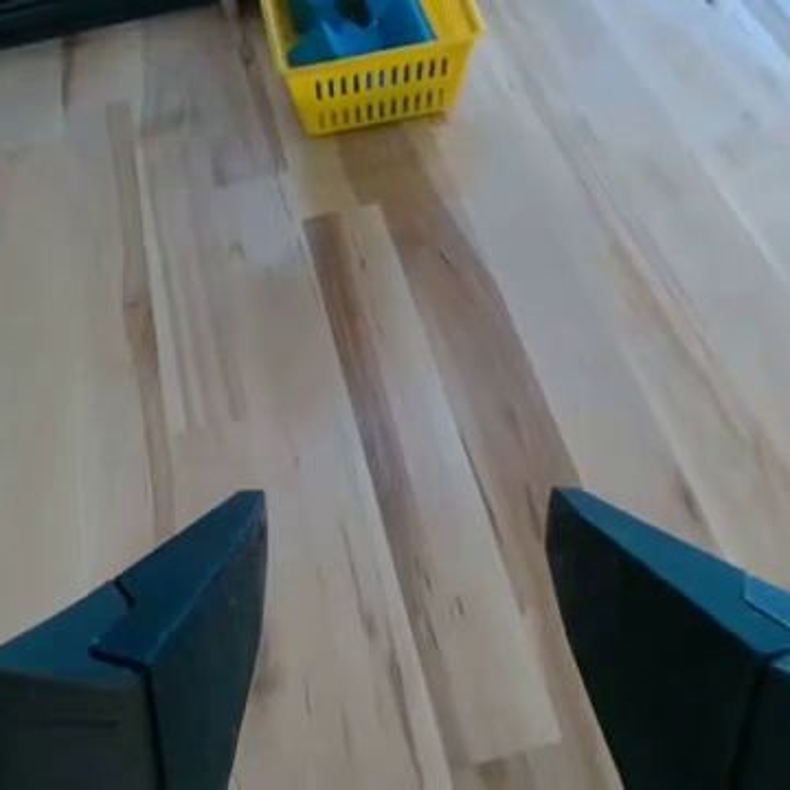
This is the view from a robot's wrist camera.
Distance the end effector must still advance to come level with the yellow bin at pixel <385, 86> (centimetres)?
33.9 centimetres
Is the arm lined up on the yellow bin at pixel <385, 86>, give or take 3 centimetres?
no
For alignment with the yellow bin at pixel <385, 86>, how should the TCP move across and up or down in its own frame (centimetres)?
right: 0.8 centimetres, up: 7.8 centimetres
